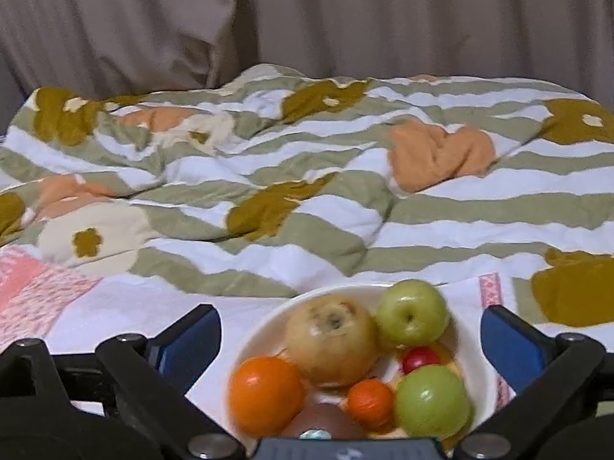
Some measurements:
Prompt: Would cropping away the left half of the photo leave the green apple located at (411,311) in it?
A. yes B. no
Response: A

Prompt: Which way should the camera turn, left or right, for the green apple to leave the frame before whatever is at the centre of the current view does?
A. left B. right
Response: A

